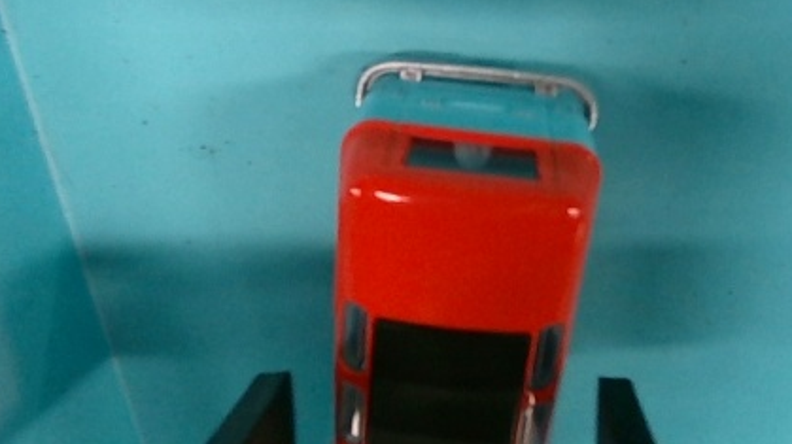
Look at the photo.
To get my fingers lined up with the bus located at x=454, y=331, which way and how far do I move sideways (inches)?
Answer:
right: 0.1
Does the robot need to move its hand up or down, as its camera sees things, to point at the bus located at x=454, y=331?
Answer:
up
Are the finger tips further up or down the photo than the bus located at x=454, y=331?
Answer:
down
